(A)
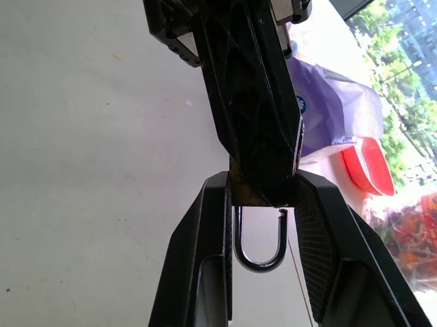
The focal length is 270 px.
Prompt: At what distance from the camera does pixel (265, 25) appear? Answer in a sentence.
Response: The distance between the lens and pixel (265, 25) is 8.8 cm.

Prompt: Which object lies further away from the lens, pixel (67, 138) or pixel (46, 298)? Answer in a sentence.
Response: For pixel (67, 138) versus pixel (46, 298), the deeper object is pixel (67, 138).

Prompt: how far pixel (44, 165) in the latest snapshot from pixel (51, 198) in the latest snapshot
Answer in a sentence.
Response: Pixel (44, 165) in the latest snapshot and pixel (51, 198) in the latest snapshot sit about 1.9 cm from each other.

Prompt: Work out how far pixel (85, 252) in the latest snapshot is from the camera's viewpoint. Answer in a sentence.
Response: In camera coordinates, pixel (85, 252) in the latest snapshot has a depth of 14.5 cm.

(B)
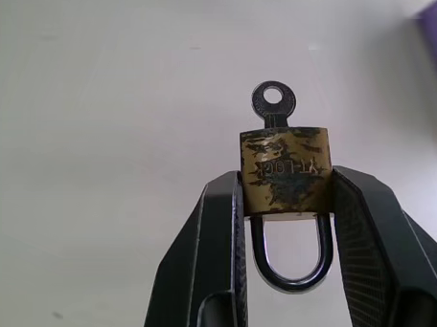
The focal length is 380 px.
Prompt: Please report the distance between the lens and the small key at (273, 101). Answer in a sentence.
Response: The distance from the camera to the small key at (273, 101) is 10.4 cm.

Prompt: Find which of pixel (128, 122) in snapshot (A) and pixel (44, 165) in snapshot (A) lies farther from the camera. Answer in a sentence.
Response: Out of pixel (128, 122) in snapshot (A) and pixel (44, 165) in snapshot (A), the one further from the camera is pixel (128, 122) in snapshot (A).

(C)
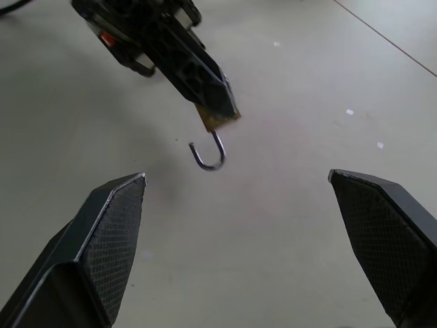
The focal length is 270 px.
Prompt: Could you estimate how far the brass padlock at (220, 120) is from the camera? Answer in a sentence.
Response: The camera is separated from the brass padlock at (220, 120) by 15.5 cm.

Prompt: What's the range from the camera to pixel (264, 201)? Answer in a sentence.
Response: Relative to the camera, pixel (264, 201) sits at a depth of 16.8 cm.

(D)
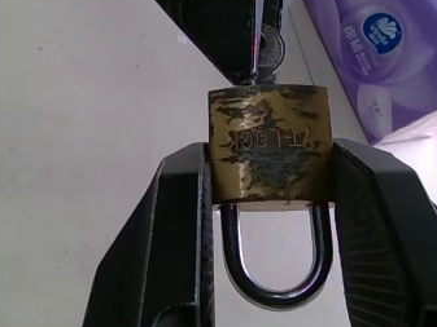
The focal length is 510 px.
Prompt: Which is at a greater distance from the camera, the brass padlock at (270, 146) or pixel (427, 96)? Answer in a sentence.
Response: Between the brass padlock at (270, 146) and pixel (427, 96), the object deeper in the scene is pixel (427, 96).

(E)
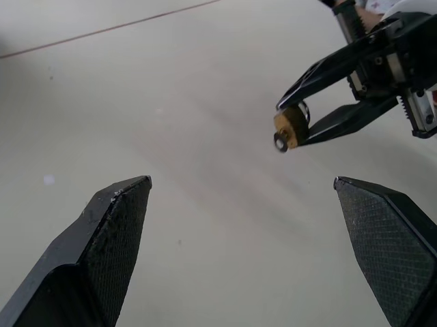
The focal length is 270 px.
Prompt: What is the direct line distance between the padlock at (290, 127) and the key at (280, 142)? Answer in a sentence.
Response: The straight-line distance between the padlock at (290, 127) and the key at (280, 142) is 1.5 cm.

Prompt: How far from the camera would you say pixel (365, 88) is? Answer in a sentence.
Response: The camera is separated from pixel (365, 88) by 17.7 cm.

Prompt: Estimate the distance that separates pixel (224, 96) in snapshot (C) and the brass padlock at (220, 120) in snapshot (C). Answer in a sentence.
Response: A straight line from pixel (224, 96) in snapshot (C) to the brass padlock at (220, 120) in snapshot (C) would be 1.5 cm long.

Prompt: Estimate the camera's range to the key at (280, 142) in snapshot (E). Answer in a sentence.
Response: The key at (280, 142) in snapshot (E) is at a depth of 16.8 cm.

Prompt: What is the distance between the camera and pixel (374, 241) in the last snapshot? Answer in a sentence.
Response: The estimated depth of pixel (374, 241) in the last snapshot from the camera is 7.6 cm.

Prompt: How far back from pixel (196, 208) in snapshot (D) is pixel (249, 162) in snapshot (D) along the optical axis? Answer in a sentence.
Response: The offset in depth of pixel (249, 162) in snapshot (D) relative to pixel (196, 208) in snapshot (D) is 2.3 cm.

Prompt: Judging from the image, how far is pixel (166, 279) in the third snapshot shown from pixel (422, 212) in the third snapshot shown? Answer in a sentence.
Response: distance from pixel (166, 279) in the third snapshot shown to pixel (422, 212) in the third snapshot shown is roughly 11.0 cm

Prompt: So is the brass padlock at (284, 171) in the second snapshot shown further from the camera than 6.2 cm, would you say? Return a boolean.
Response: True

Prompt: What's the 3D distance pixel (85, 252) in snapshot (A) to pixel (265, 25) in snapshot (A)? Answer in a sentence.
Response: Measured in 3D, the distance from pixel (85, 252) in snapshot (A) to pixel (265, 25) in snapshot (A) is 14.0 cm.

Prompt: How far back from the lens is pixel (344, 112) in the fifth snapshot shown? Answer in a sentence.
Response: The distance from the camera to pixel (344, 112) in the fifth snapshot shown is 16.3 cm.

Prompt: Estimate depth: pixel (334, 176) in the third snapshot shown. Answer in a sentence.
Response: Pixel (334, 176) in the third snapshot shown is at a depth of 9.8 cm.

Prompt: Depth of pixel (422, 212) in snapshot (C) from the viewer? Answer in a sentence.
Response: The camera is separated from pixel (422, 212) in snapshot (C) by 6.5 cm.

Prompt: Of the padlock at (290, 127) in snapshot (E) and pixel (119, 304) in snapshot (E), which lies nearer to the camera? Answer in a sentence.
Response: Between the padlock at (290, 127) in snapshot (E) and pixel (119, 304) in snapshot (E), the one more in the foreground is pixel (119, 304) in snapshot (E).

